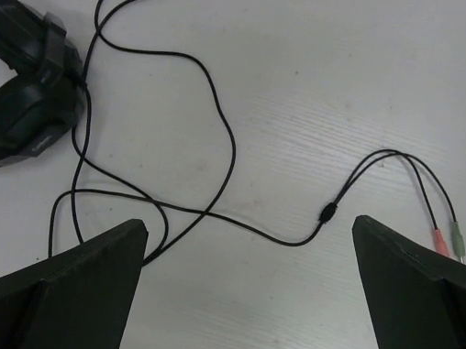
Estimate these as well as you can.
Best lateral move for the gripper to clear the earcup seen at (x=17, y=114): right.
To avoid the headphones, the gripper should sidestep right.
